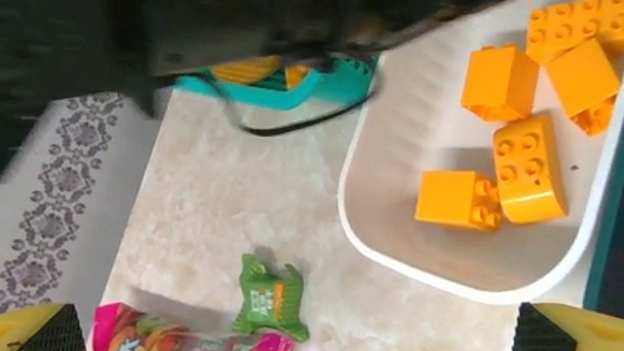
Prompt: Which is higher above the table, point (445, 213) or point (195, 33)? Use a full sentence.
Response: The one that's higher is point (195, 33).

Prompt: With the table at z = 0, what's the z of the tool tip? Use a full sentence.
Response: To bring its tips level with the table, the hand must descend 261 millimetres.

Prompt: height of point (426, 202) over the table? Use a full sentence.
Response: Relative to the table, the height of point (426, 202) is 34 millimetres.

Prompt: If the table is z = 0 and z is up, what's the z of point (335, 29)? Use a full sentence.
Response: Point (335, 29) is 190 millimetres above the table.

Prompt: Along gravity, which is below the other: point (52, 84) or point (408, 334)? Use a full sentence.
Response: The one that's lower is point (408, 334).

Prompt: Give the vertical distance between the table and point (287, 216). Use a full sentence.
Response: Measured up from the table, point (287, 216) is at 0 millimetres.

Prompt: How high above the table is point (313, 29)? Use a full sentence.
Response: Relative to the table, the height of point (313, 29) is 201 millimetres.

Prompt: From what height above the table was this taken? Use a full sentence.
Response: The camera is 331 millimetres above the table.

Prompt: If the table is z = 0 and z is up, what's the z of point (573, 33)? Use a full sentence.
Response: Point (573, 33) is 22 millimetres above the table.

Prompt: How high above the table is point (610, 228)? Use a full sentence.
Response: Point (610, 228) is 64 millimetres above the table.

